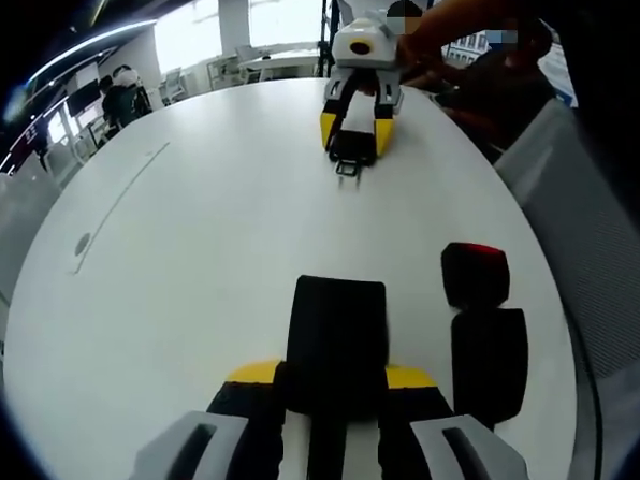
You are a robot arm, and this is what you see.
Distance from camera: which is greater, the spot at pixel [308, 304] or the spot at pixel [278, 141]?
the spot at pixel [278, 141]

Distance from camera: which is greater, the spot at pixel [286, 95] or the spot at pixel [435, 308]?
the spot at pixel [286, 95]

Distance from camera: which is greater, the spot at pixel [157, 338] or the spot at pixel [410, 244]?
the spot at pixel [410, 244]

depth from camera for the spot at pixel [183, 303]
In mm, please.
approximately 144mm

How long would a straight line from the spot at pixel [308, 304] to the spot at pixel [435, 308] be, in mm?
approximately 93mm

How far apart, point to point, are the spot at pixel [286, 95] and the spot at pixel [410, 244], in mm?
approximately 471mm

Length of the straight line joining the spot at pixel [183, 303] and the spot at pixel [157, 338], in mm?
approximately 36mm

